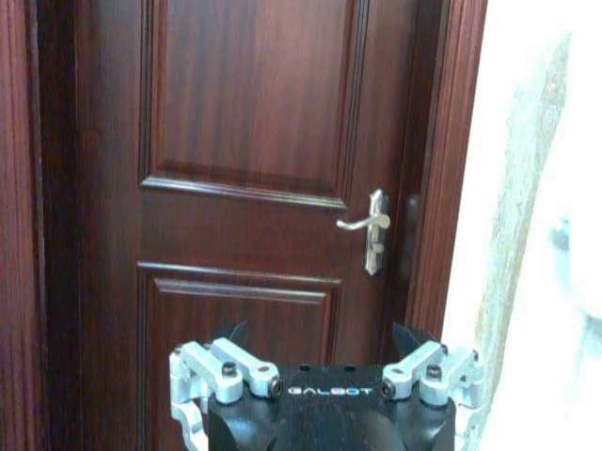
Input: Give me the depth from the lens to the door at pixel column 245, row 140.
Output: 71.4 cm
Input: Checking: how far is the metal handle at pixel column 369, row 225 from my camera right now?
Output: 75.2 cm
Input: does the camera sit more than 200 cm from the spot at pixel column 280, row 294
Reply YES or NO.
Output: NO
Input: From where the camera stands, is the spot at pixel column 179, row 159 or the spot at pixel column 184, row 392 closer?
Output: the spot at pixel column 184, row 392
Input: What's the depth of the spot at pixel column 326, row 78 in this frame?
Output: 71.4 cm
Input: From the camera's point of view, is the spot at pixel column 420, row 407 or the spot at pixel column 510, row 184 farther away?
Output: the spot at pixel column 510, row 184
